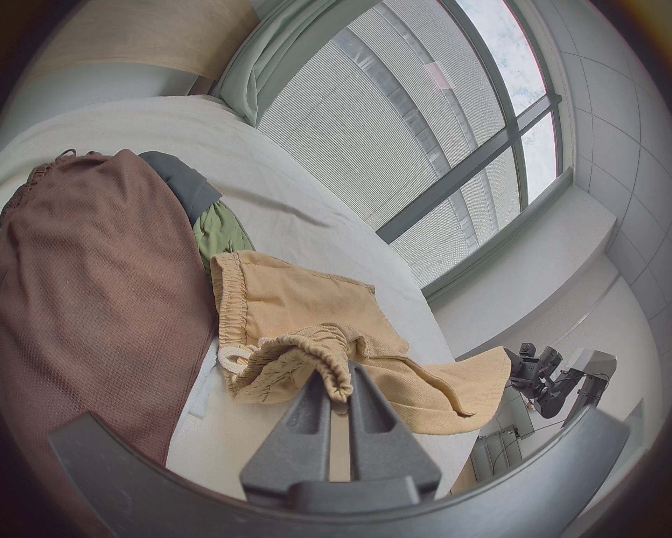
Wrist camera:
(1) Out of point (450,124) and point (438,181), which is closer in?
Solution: point (450,124)
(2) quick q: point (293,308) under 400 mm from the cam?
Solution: yep
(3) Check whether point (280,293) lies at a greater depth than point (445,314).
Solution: nope
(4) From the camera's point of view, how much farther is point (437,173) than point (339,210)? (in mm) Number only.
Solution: 297
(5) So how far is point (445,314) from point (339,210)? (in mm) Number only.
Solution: 1735
